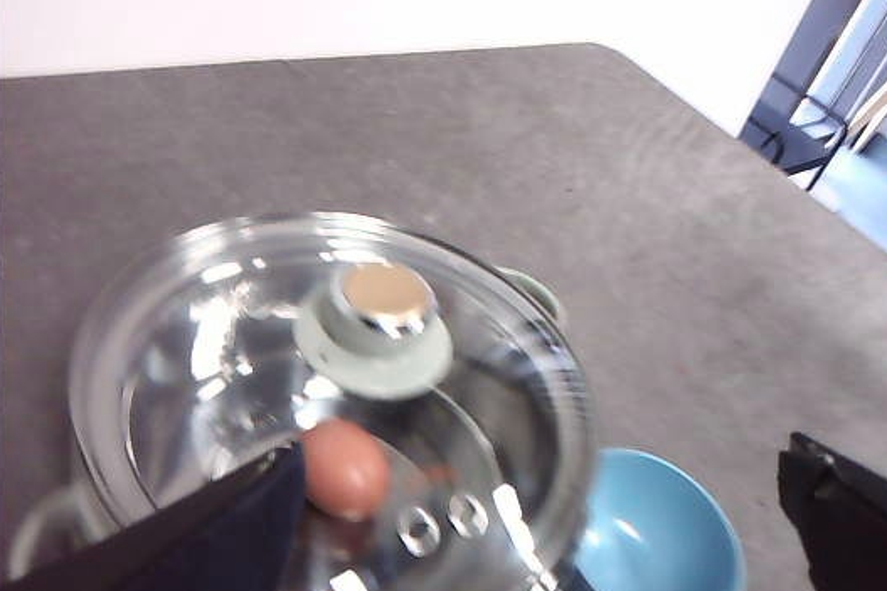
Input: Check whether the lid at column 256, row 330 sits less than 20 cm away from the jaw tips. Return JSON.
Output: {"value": false}
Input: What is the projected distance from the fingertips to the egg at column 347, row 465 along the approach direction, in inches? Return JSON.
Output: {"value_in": 9.2}
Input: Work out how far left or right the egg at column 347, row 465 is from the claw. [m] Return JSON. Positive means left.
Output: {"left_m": 0.104}
